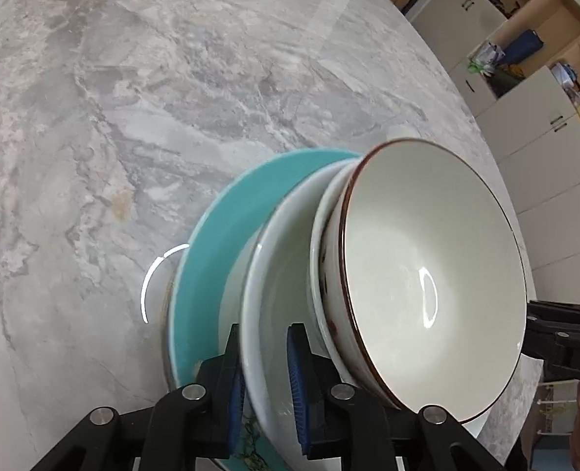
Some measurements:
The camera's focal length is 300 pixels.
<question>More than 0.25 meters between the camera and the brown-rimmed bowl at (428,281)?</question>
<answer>No.</answer>
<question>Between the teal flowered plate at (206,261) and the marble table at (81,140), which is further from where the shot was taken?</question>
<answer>The marble table sits farther back.</answer>
